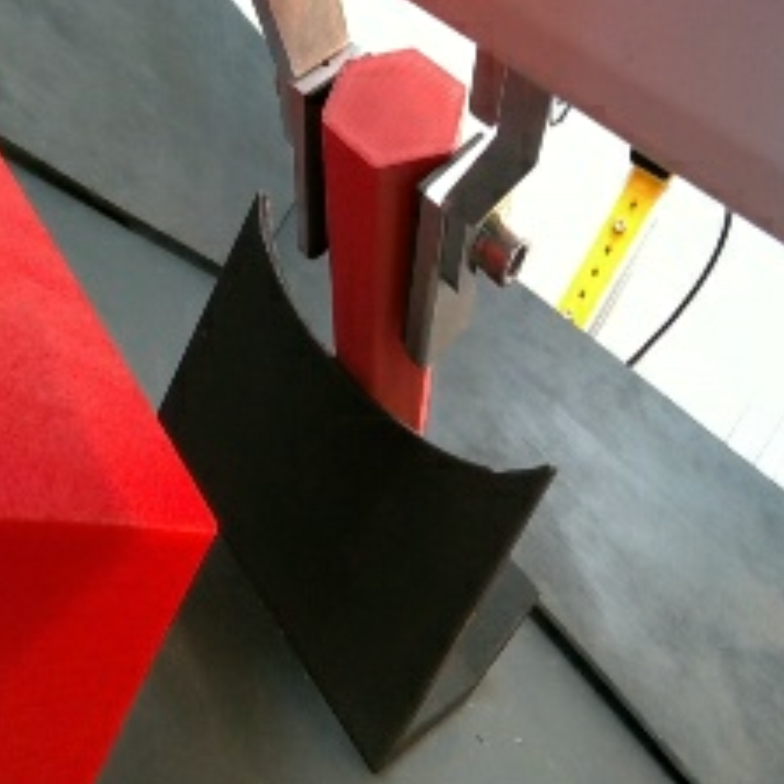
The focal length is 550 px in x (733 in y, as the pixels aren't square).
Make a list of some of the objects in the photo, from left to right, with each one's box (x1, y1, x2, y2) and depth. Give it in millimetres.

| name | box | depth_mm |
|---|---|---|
| black curved holder | [161, 196, 553, 770] | 149 |
| red block | [322, 49, 466, 430] | 117 |

